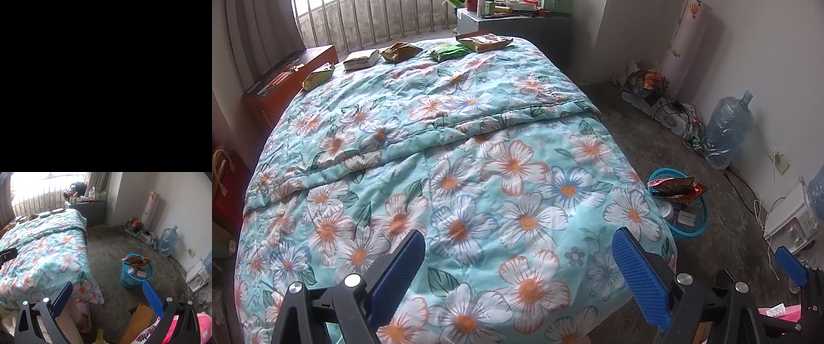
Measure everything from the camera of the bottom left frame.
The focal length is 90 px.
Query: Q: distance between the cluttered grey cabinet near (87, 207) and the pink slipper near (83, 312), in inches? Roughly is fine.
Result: 49 inches
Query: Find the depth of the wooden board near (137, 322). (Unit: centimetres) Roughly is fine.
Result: 37 centimetres
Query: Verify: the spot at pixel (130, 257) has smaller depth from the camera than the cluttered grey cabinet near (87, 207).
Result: yes
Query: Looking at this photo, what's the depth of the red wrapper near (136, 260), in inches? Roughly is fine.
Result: 22 inches
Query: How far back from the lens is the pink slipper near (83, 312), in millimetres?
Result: 469 millimetres
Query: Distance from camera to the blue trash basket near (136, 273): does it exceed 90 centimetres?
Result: no
